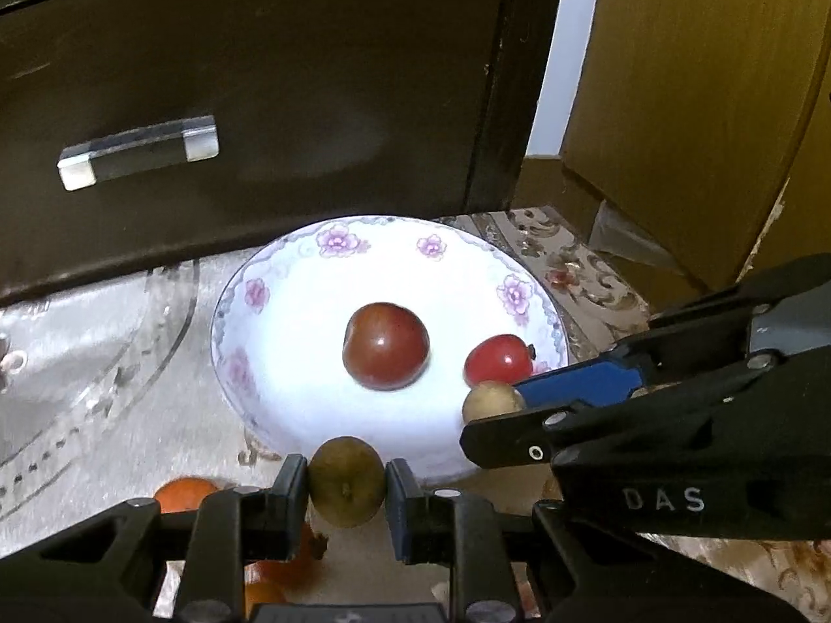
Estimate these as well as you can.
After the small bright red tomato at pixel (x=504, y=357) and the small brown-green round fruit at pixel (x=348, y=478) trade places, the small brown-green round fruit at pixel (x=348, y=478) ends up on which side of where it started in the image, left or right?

right

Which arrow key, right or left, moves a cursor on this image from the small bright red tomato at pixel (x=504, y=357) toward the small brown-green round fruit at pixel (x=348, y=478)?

left

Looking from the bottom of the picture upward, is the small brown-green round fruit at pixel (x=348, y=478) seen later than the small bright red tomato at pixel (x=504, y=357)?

no

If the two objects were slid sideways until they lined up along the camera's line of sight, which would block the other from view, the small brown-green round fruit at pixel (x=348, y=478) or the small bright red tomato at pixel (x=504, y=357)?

the small brown-green round fruit

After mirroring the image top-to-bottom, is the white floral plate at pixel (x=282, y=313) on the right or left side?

left

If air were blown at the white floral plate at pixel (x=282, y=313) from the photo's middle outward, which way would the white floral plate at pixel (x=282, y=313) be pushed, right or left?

left

